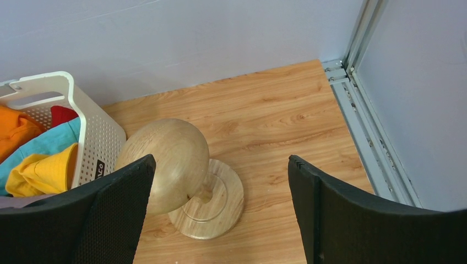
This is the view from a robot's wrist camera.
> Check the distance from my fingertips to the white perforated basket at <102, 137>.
About 0.389 metres from the white perforated basket.
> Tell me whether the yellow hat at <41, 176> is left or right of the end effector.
My answer: left.
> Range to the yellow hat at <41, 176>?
Around 0.350 metres.
